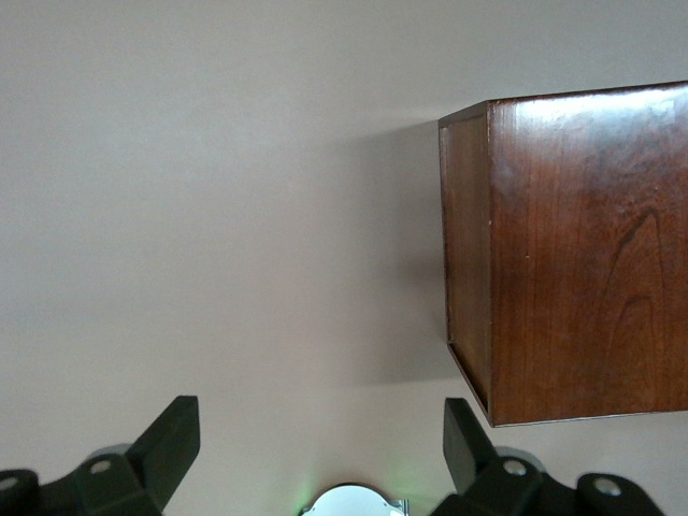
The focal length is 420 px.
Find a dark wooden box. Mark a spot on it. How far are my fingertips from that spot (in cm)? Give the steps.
Where the fingertips would meet: at (321, 420), depth ≈ 16.4 cm
Dark wooden box: at (564, 187), depth ≈ 40.2 cm
Ahead = object depth - fingertip depth = 40.2 - 16.4 = 23.8 cm
Right of the fingertips ≈ 22.1 cm
Down from the fingertips ≈ -13.5 cm
Straight-line distance = √(ahead² + right² + down²) = √(23.8² + 22.1² + (-13.5)²) = 35.2 cm
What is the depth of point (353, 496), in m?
0.73
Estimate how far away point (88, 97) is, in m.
0.58
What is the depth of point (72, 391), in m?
0.69
